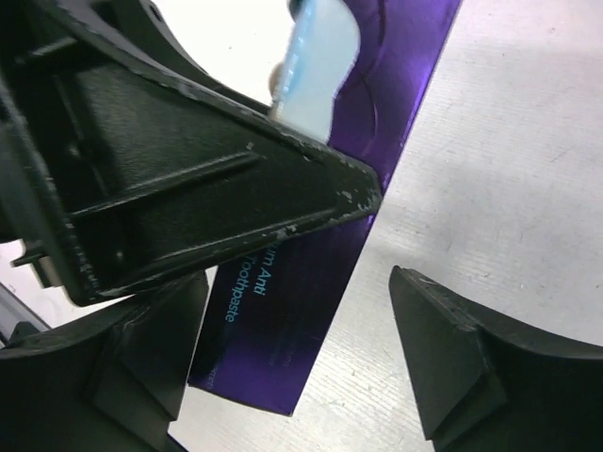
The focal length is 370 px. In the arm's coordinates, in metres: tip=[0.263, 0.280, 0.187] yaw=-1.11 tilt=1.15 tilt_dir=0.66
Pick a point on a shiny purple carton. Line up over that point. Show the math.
Shiny purple carton: pixel (287, 287)
Spot straight below the gripper: (292, 271)
Gap right in the picture ~ 0.009 m
Gap up in the picture ~ -0.008 m
Picture right, in the arm's axes = (cos(yaw), sin(yaw)) = (cos(-1.11), sin(-1.11)) = (0.445, -0.896)
Picture up, in the arm's axes = (-sin(yaw), cos(yaw)) = (0.896, 0.445)
Move = gap right * picture right + gap up * picture up = 0.009 * (0.445, -0.896) + (-0.008) * (0.896, 0.445) = (-0.003, -0.012) m
Goal = tip + move = (0.263, 0.280) + (-0.003, -0.012) = (0.260, 0.268) m
Length of the move = sqrt((-0.003)**2 + (-0.012)**2) = 0.012 m
Lined up before the move (within 0.02 m)? 0.012 < 0.02, so yes
